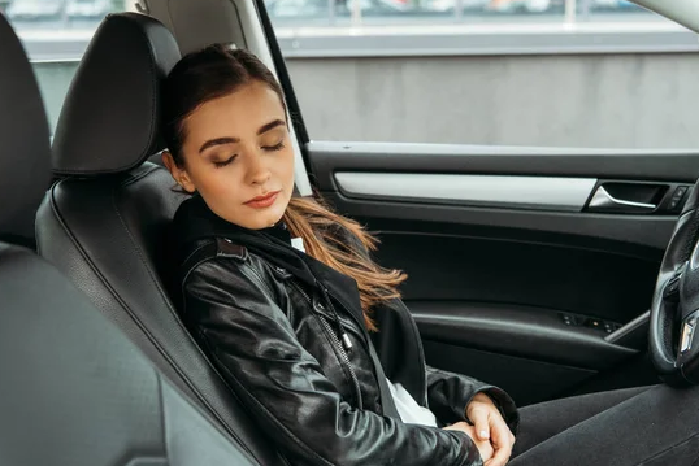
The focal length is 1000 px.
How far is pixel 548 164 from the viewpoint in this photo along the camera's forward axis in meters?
2.45

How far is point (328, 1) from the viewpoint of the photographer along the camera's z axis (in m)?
6.44

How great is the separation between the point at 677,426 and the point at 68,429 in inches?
41.0

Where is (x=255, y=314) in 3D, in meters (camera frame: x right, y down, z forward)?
(-0.13, 0.12, 1.41)

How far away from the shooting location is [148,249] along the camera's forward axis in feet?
4.82

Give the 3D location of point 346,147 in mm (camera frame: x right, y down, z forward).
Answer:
(-8, -224, 2607)

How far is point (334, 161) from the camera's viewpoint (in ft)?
8.43

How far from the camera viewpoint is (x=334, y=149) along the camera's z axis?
2.60 meters

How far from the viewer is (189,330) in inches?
57.0

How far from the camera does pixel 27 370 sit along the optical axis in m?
0.94

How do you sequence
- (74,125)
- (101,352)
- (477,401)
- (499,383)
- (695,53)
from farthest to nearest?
(695,53) → (499,383) → (477,401) → (74,125) → (101,352)

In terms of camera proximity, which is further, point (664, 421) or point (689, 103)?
point (689, 103)

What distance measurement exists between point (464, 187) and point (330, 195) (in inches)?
13.6

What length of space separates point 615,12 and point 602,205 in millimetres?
4099

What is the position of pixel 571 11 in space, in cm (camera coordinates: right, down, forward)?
(141, -142, 636)

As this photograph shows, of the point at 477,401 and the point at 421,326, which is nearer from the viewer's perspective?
the point at 477,401

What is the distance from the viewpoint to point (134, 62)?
142 centimetres

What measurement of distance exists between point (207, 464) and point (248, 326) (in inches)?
13.7

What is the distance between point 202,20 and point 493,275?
0.94 metres

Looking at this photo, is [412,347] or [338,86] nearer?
[412,347]

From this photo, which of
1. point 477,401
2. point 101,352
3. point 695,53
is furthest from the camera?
point 695,53

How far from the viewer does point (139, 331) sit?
4.55 ft

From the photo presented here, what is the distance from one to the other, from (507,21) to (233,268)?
210 inches
